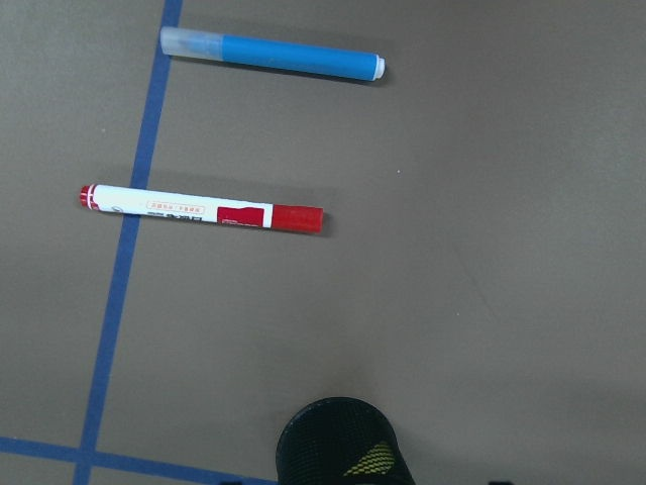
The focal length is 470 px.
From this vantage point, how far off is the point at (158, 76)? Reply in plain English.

Looks like 0.283 m.

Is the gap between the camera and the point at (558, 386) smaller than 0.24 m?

No.

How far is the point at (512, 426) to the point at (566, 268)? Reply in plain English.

It comes to 0.116 m.

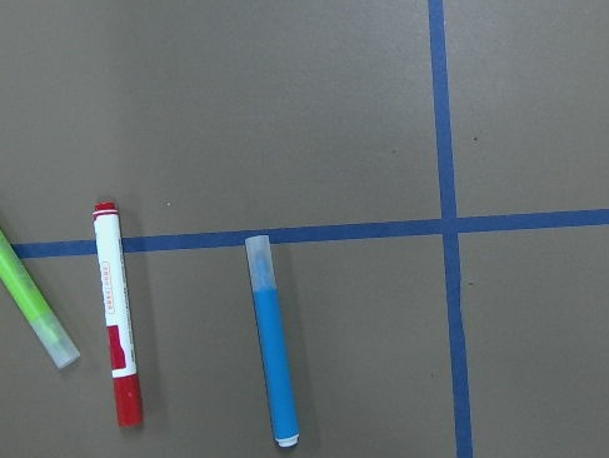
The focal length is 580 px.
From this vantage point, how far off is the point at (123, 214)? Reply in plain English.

Looks like 0.400 m.

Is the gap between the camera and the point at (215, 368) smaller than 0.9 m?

Yes.

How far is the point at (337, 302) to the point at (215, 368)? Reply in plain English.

It comes to 0.090 m.

